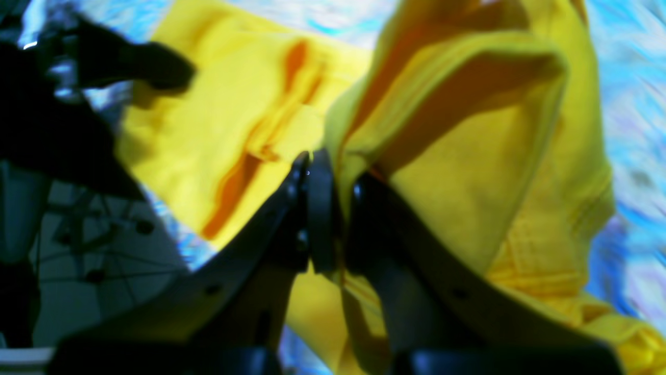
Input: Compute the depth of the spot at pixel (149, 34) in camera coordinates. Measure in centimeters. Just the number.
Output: 36.2
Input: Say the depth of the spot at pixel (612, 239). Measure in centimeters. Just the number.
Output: 14.6
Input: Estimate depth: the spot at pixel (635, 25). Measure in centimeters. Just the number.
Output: 16.5
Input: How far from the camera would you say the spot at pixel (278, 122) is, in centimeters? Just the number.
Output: 23.9
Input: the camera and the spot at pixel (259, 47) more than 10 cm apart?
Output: yes
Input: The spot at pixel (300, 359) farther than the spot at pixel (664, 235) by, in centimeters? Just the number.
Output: 5.4
